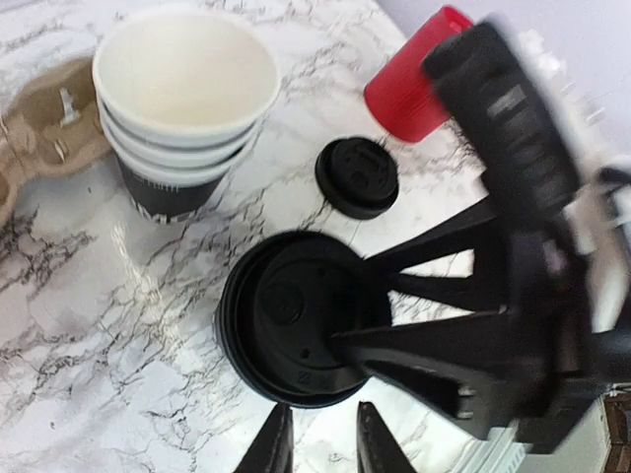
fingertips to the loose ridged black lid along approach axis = 246 mm.
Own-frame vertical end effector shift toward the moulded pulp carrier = Up.
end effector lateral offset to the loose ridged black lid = Right by 32 mm.
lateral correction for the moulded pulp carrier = Left by 230 mm.
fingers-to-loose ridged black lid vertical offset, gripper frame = Up by 14 mm.
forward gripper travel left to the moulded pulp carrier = 156 mm.
